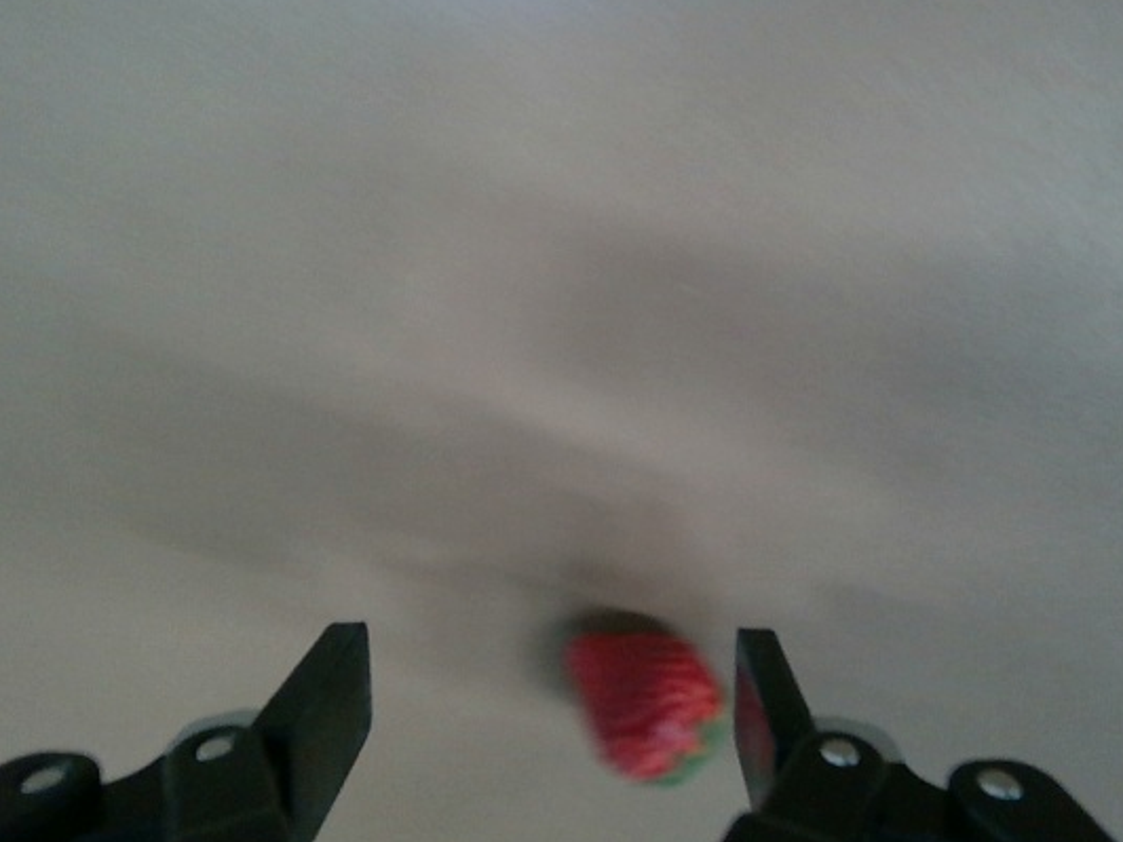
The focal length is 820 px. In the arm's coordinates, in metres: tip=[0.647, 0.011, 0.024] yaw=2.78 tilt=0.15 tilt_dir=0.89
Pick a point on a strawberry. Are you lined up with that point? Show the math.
Strawberry: pixel (651, 697)
Going straight down, the gripper lands at: (569, 586)
Error right in the image ≈ 0.019 m
Error up in the image ≈ -0.015 m
Image right, in the arm's axes = (cos(yaw), sin(yaw)) = (cos(2.78), sin(2.78)) = (-0.935, 0.354)
Image up, in the arm's axes = (-sin(yaw), cos(yaw)) = (-0.354, -0.935)
Move = error right × image right + error up × image up = 0.019 × (-0.935, 0.354) + (-0.015) × (-0.354, -0.935) = (-0.012, 0.021) m
Target = tip + move = (0.647, 0.011) + (-0.012, 0.021) = (0.635, 0.032) m
Distance to move = √((-0.012)² + 0.021²) = 0.024 m
Lined up (within 0.02 m)? 0.024 ≥ 0.02, so no
